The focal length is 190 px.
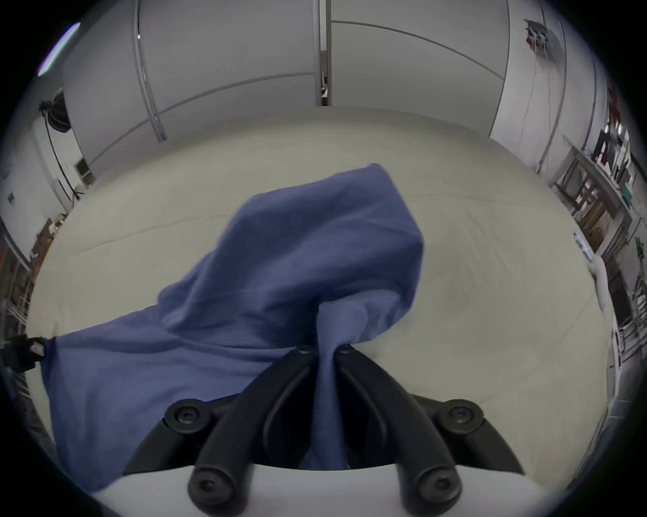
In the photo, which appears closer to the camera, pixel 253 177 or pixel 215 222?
pixel 215 222

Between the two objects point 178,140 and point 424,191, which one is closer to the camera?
point 424,191

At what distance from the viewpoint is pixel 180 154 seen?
12.50 inches

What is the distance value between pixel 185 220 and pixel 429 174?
0.31 metres

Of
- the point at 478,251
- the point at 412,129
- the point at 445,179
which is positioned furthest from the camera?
the point at 412,129

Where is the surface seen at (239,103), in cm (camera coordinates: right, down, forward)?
(-44.5, -82.8, 73.4)

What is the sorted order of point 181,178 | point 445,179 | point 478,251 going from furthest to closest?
point 181,178, point 445,179, point 478,251

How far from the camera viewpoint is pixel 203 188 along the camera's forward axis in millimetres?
208

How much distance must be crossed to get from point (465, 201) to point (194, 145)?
0.56 metres

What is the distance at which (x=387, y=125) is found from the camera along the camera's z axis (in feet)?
1.19

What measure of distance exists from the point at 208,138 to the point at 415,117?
0.64 meters

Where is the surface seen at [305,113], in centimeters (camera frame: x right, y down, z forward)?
(-5.0, -40.5, 43.4)

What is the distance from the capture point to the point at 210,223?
166 mm

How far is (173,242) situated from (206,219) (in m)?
0.04

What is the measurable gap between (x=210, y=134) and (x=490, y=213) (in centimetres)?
62.5

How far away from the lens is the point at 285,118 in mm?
404

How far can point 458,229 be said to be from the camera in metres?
0.16

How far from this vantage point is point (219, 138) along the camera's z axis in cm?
34.3

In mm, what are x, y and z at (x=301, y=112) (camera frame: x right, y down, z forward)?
(-66, -436, 460)

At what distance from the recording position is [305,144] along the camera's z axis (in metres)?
0.27

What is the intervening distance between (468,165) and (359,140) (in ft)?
0.69

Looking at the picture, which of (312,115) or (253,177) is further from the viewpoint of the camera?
(312,115)

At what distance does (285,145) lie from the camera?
27.1cm
